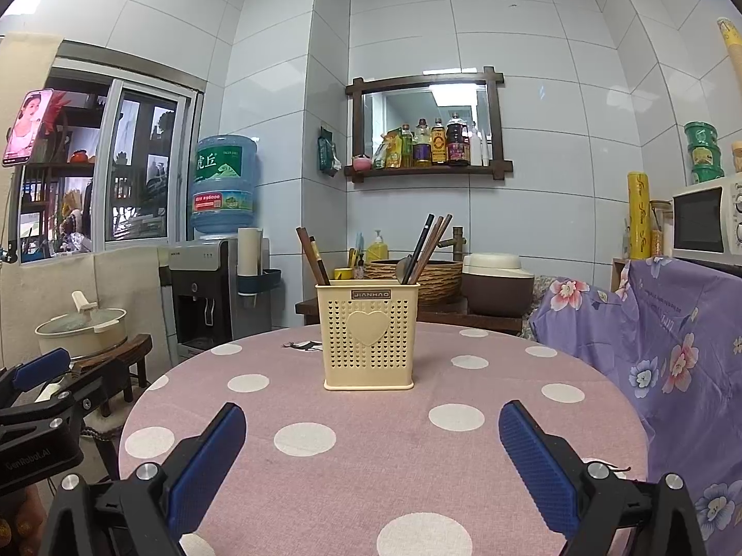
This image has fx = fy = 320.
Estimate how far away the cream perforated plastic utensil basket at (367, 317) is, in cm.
45.1
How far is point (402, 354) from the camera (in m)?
0.453
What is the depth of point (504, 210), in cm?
126.8
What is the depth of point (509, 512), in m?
0.211
